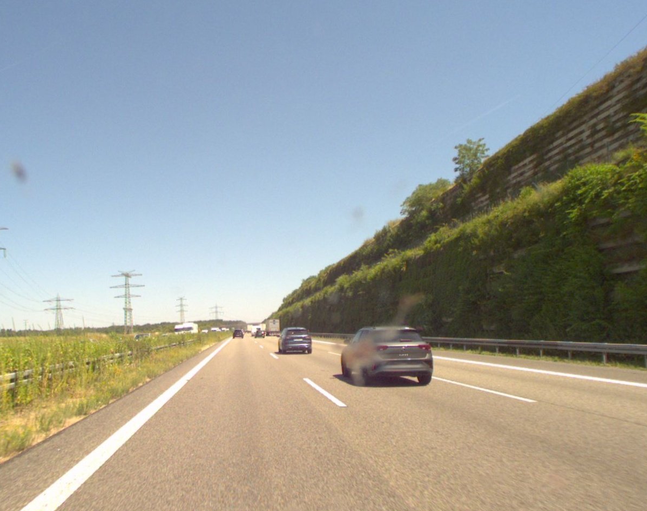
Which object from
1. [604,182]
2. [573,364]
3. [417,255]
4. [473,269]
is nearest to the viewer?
[573,364]

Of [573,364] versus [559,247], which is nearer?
[573,364]

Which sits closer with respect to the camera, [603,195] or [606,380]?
[606,380]

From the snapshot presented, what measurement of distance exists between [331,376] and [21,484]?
501 inches

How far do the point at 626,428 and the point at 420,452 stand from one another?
3.46 meters

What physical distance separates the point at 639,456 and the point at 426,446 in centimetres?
225

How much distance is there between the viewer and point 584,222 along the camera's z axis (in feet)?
93.5

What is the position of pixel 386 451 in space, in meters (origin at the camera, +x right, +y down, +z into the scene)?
(0.74, 2.36, 6.33)

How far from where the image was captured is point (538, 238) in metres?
32.1

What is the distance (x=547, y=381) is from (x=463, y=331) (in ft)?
78.7

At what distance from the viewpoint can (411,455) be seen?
20.1 feet

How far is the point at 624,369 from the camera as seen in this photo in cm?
1772

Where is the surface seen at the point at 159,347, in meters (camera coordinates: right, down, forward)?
(-8.38, 4.56, 25.29)

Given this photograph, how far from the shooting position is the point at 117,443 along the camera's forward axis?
6.58 metres

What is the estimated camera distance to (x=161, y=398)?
36.7 feet

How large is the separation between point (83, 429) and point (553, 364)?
1736 centimetres

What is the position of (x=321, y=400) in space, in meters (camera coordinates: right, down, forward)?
(-0.09, 3.02, 10.89)

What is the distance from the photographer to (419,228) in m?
69.9

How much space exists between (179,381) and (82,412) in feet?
20.6

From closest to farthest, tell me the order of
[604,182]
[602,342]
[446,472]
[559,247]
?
[446,472] → [602,342] → [604,182] → [559,247]

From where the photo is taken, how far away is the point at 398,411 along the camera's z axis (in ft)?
31.1

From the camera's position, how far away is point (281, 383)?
14321mm

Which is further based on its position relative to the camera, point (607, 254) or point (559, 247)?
point (559, 247)
